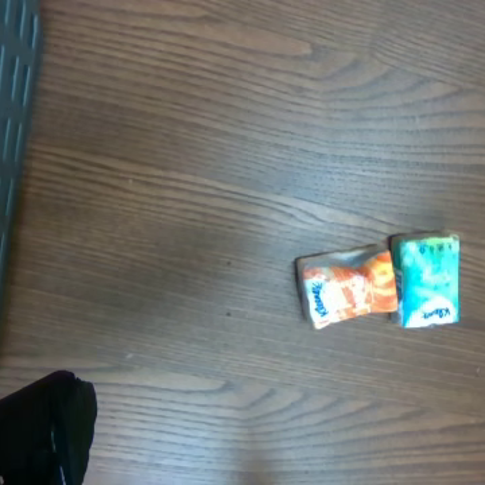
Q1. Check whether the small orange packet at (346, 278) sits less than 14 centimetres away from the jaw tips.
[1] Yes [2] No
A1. 2

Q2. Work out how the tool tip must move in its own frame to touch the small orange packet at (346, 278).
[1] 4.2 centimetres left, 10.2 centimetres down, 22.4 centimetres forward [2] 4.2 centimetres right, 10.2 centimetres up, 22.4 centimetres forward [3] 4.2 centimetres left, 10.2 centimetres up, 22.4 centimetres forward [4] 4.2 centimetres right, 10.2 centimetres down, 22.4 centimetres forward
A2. 4

